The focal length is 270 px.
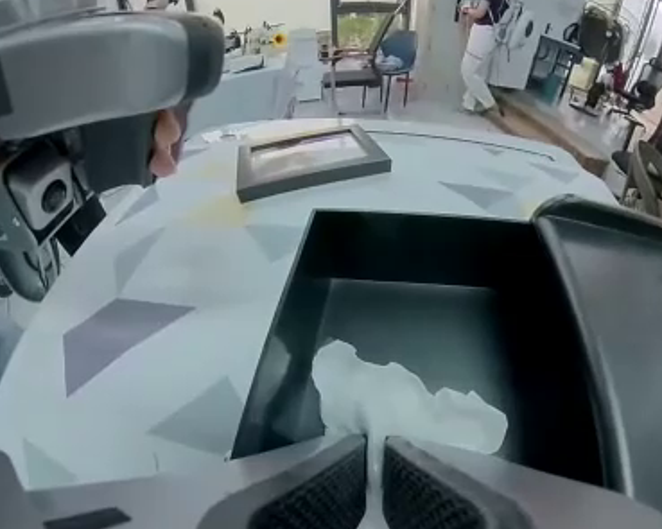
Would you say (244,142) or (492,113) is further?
(492,113)

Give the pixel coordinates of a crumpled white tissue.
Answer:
(400,402)

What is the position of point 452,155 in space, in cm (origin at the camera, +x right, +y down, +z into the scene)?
(14.3, -13.8, 30.5)

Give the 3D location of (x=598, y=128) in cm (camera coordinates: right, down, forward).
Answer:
(286.3, -169.1, 207.3)

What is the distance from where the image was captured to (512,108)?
2441 mm

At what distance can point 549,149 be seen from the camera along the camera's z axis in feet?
1.07

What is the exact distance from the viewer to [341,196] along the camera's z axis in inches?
10.04

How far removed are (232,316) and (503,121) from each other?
124.80 inches

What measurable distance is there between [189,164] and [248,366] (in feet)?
1.00

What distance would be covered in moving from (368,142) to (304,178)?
0.322 ft

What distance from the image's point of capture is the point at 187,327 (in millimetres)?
171

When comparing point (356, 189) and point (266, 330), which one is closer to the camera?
point (266, 330)

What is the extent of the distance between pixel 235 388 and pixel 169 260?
13.4 cm

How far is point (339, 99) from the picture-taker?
300.1 cm

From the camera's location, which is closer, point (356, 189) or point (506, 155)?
point (356, 189)

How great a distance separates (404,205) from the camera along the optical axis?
0.24 metres

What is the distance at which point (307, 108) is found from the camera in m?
3.00

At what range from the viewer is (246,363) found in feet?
0.49

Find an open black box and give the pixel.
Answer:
(409,341)
